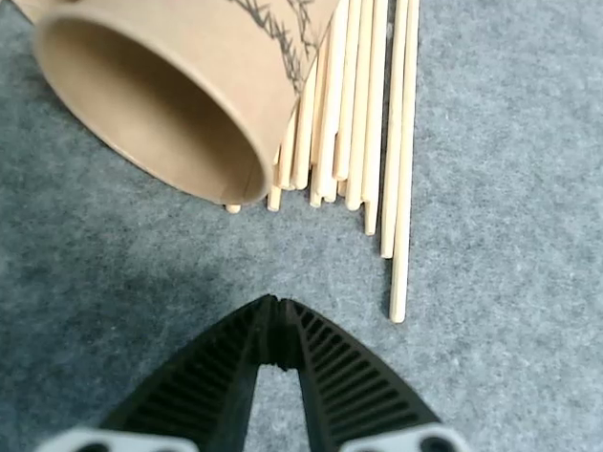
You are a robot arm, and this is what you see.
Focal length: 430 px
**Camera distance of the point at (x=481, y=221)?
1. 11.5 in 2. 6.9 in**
2

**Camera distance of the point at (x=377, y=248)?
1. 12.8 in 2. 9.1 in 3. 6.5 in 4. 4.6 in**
3

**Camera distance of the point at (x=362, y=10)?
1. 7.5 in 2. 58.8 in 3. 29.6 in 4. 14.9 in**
1

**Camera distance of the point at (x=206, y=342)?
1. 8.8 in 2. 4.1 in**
2

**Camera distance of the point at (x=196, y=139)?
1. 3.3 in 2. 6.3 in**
2

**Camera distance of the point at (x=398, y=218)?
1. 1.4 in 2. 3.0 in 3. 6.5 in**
3

